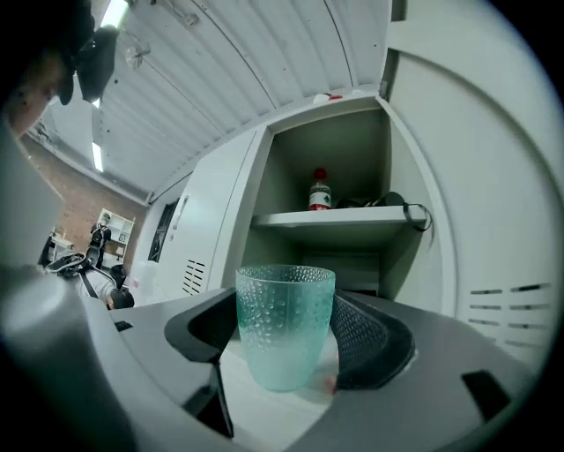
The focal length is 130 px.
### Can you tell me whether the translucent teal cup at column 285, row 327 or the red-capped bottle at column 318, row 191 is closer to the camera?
the translucent teal cup

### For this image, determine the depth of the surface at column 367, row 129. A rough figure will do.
23 centimeters

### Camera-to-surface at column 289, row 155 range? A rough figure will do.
36 centimeters

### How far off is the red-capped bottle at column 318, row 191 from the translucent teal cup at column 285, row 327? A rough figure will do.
35 centimeters

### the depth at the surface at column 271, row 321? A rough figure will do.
6 centimeters

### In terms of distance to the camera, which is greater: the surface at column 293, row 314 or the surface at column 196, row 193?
the surface at column 196, row 193

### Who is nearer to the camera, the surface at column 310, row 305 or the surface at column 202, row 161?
the surface at column 310, row 305

